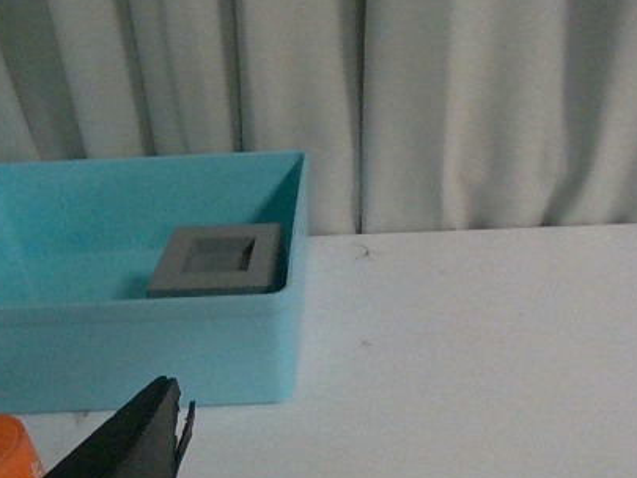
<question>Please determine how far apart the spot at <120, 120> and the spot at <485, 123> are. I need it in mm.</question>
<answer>342</answer>
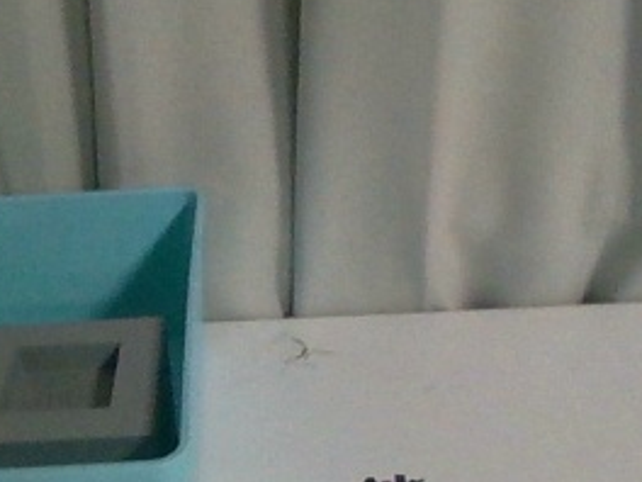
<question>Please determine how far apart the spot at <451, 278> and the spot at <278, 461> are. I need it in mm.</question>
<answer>179</answer>
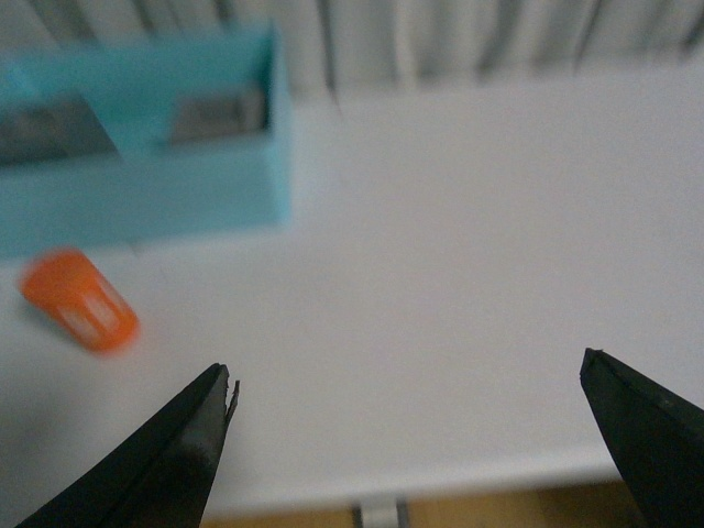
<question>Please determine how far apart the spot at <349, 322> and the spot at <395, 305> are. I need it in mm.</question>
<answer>42</answer>
